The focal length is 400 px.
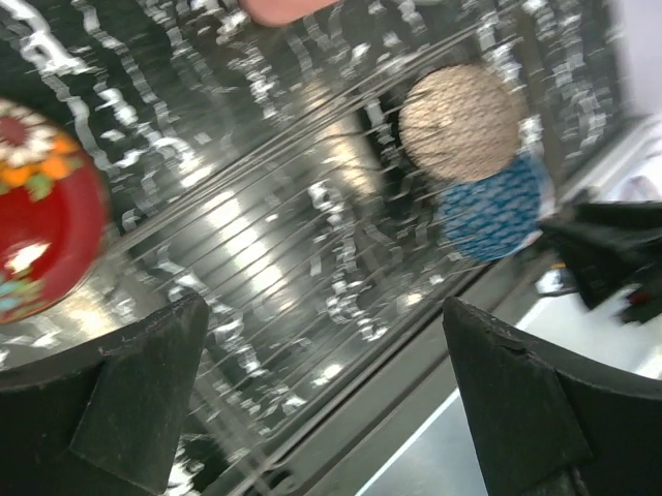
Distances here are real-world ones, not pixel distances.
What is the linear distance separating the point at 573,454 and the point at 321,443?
1.452 ft

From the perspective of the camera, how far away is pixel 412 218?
1.581 ft

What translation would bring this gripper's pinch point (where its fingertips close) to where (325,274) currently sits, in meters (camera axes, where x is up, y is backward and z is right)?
(-0.005, -0.285, -0.006)

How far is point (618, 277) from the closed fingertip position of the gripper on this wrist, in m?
0.237

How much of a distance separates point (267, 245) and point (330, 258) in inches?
2.92

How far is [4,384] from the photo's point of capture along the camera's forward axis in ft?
0.207

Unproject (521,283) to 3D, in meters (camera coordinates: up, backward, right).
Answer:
(-0.048, -0.604, 0.285)

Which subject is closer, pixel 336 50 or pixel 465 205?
pixel 336 50

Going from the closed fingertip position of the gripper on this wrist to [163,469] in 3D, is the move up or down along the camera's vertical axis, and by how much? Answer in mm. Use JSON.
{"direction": "down", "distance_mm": 41}

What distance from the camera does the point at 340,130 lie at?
1.358 ft

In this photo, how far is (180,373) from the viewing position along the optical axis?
121 mm

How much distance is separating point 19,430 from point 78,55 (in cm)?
32.7

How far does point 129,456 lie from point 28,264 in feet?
0.903

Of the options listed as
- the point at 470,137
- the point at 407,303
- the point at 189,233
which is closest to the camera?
the point at 189,233

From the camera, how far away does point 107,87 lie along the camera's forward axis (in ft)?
1.013

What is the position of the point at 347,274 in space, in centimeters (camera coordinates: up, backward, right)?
(-2.5, -44.9, 1.6)

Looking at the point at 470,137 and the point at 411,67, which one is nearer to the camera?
the point at 470,137

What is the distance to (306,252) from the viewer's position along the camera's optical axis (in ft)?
1.375

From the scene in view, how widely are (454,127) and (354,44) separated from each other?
0.132m

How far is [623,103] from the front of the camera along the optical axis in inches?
26.31

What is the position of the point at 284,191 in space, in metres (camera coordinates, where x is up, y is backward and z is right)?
(0.059, -0.396, -0.047)

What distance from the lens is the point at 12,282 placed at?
0.292 m

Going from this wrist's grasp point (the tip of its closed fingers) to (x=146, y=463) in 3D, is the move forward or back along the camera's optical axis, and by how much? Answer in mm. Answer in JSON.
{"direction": "back", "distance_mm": 50}

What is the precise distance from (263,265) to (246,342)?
8.0 centimetres

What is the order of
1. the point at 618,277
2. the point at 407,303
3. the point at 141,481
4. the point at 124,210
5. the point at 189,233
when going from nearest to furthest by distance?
the point at 141,481 < the point at 618,277 < the point at 124,210 < the point at 189,233 < the point at 407,303

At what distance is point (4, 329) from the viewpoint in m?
0.302

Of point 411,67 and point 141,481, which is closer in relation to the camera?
point 141,481
